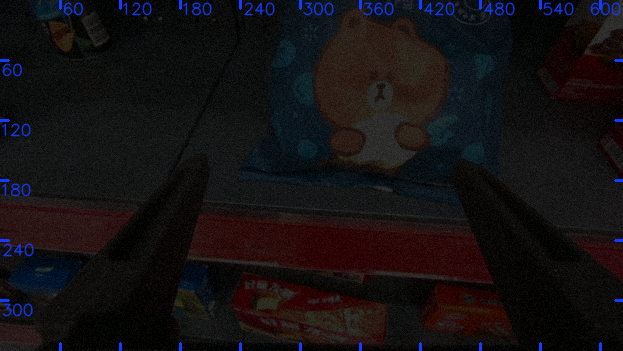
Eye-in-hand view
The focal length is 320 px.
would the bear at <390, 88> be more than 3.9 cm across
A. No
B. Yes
B.
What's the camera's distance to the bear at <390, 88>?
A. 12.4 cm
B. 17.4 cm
B.
